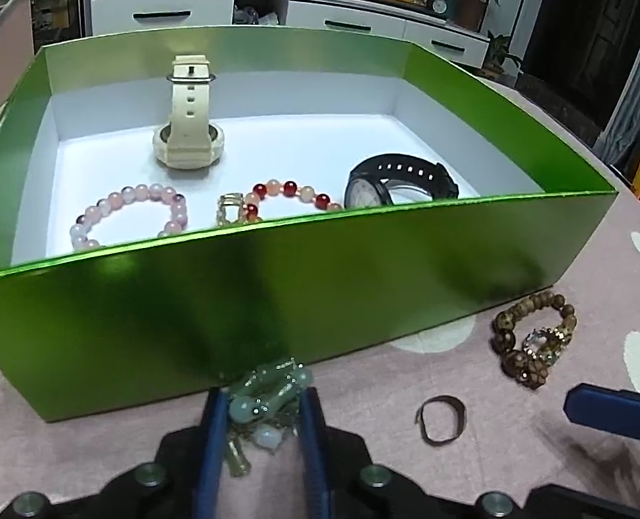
Report the depth value at the point at (x=457, y=14). (in millimeters) Use a full sentence. Seen from the camera, the point at (x=457, y=14) lies at a depth of 1976mm.
If I'm looking through this camera, how far away is the point at (x=216, y=197), in millimeters? Use a full sentence. The distance from the camera to the point at (x=216, y=197) is 209mm.
How far do you reckon the point at (x=152, y=456) is from the green box @ (x=261, y=294), in millimeters? Use a full sentence. A straight line from the point at (x=152, y=456) to the green box @ (x=261, y=294) would be 66mm long.
Find the distance between the point at (x=339, y=163) and the point at (x=576, y=194). (in millimeters) Use a full sentence. The real-world distance between the point at (x=339, y=163) and the point at (x=576, y=194) is approximately 152mm.
230mm: is the point at (x=152, y=456) farther than that from the camera? Return a boolean. False
What distance is the green box @ (x=261, y=294) from the camera at, in millimeters? Use a full sentence. As far as I can tell, the green box @ (x=261, y=294) is 104mm from the camera.
From the camera, how far is the point at (x=576, y=194), in millimeters? Use a full sentence. The camera's distance to the point at (x=576, y=194) comes out to 148mm.
